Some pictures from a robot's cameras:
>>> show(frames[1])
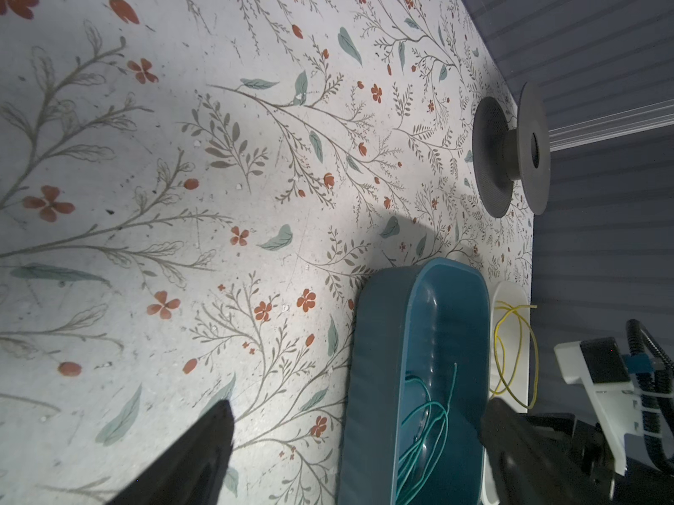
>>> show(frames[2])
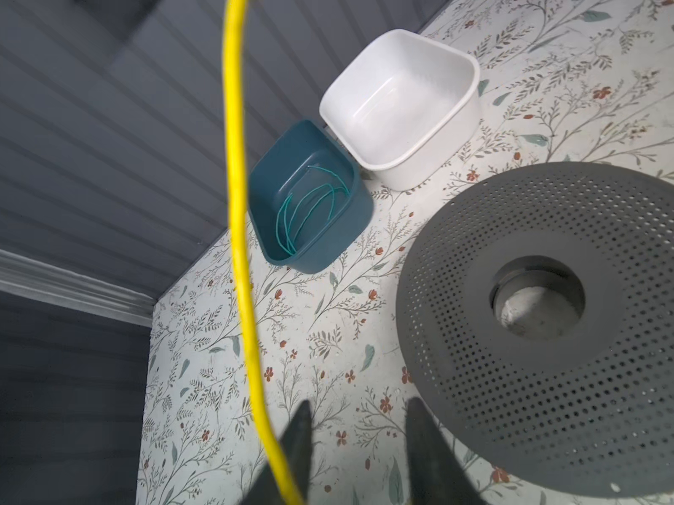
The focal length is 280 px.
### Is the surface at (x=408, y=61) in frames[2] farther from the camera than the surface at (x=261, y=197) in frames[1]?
Yes

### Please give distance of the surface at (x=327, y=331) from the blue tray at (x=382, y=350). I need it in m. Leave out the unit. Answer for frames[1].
0.048

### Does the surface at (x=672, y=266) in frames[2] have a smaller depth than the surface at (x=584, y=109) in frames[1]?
Yes

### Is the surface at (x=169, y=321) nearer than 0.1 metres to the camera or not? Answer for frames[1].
No

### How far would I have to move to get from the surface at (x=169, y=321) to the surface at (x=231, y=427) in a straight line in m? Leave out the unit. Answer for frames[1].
0.088

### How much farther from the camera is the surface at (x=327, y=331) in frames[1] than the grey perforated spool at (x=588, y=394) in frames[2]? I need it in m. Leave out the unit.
0.092

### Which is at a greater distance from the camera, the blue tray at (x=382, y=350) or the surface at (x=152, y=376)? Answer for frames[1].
blue tray at (x=382, y=350)

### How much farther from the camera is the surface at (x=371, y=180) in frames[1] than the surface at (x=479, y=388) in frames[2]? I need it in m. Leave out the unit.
0.096

